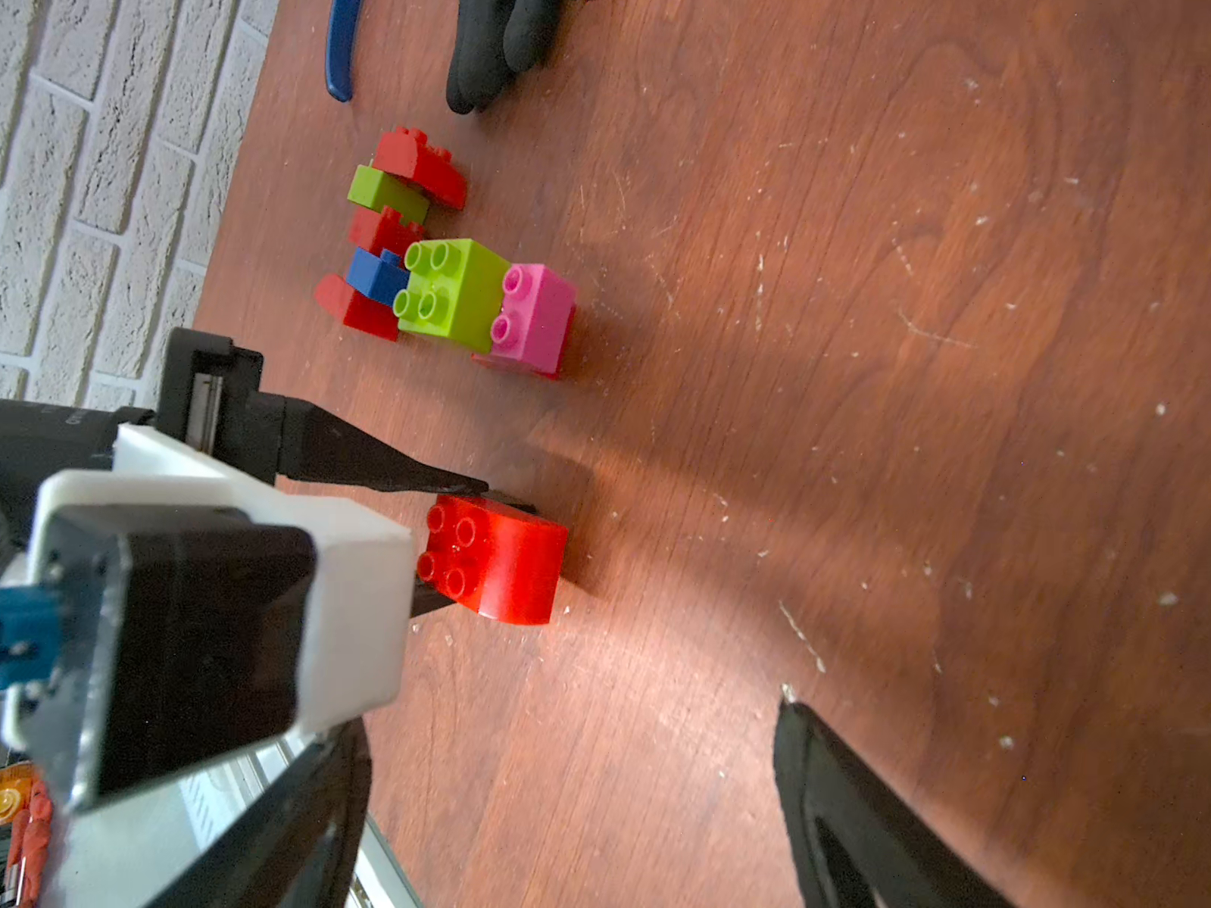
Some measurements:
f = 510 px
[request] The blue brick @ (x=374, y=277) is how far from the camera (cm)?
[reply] ~25.8 centimetres
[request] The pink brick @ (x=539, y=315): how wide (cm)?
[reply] ~2.5 centimetres
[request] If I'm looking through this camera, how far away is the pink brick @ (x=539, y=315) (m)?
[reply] ~0.175 metres
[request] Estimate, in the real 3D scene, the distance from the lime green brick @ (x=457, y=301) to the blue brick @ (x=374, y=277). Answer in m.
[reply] ~0.115 metres
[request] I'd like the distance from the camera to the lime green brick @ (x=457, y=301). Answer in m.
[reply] ~0.168 metres
